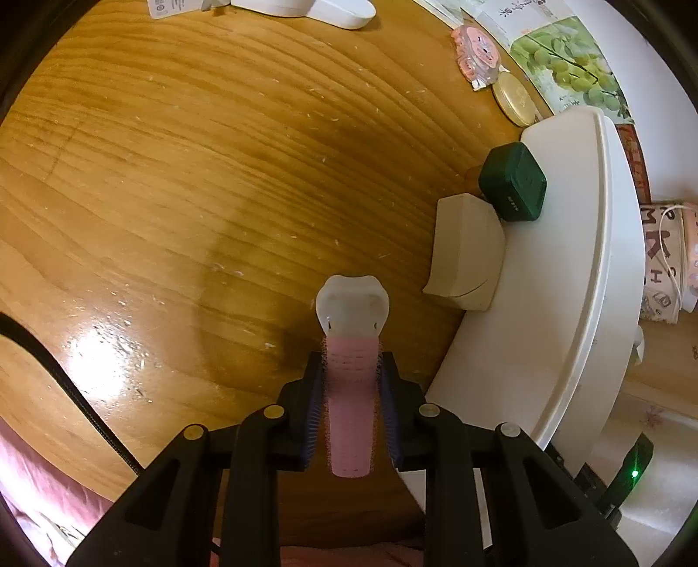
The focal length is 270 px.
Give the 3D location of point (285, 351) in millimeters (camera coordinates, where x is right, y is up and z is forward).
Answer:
(-29, -28, 120)

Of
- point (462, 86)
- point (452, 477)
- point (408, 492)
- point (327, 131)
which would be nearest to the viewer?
point (452, 477)

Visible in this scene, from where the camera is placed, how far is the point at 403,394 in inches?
3.48

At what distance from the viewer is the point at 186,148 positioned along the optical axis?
91 mm

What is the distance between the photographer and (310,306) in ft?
0.400

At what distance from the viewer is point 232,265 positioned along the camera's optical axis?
0.351 ft

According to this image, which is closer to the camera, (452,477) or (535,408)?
(452,477)

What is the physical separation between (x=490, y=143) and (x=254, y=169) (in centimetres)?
16.3

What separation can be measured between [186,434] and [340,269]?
95mm

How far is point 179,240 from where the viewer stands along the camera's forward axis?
9.7 cm

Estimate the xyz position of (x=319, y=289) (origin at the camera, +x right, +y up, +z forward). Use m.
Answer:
(-0.013, 0.001, 0.120)

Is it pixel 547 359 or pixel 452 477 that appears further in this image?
pixel 547 359

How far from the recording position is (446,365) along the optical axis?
153 mm

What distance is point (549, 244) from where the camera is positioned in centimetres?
11.5

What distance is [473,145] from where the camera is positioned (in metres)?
0.149

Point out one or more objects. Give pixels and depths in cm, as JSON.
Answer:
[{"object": "wooden table", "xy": [175, 175], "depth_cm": 9.1}]

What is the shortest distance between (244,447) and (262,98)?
14.1 centimetres

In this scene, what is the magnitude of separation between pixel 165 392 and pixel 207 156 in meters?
0.110
